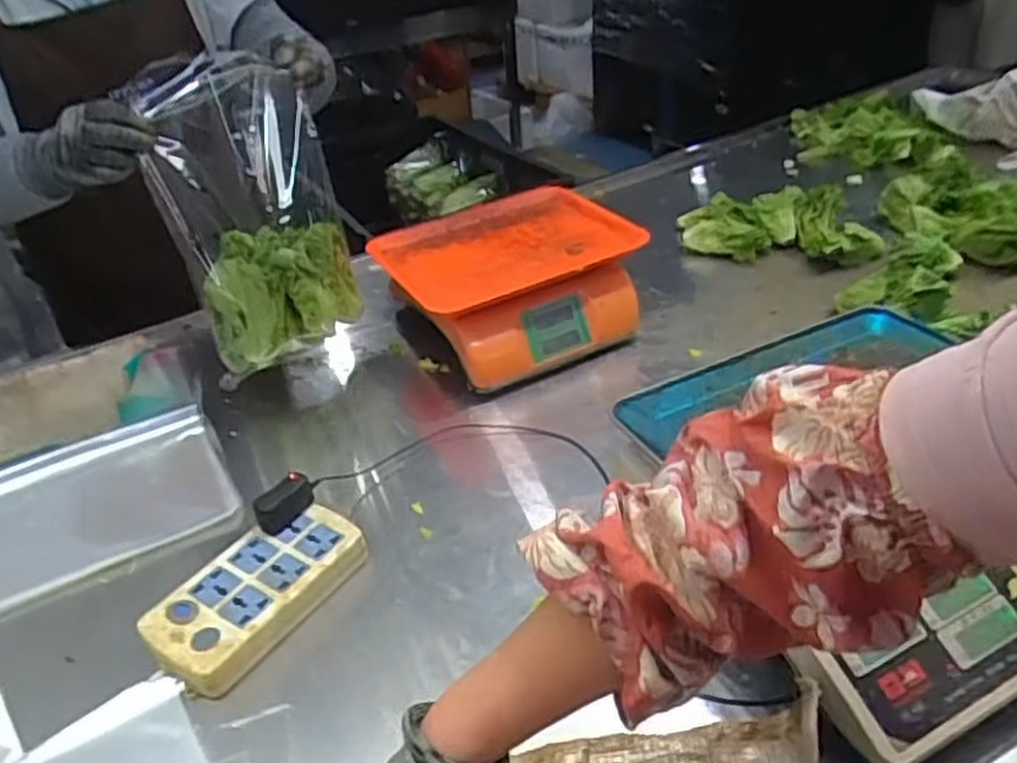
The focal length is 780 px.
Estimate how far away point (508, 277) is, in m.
0.946
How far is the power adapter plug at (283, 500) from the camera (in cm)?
72.0
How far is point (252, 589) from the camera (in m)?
0.660
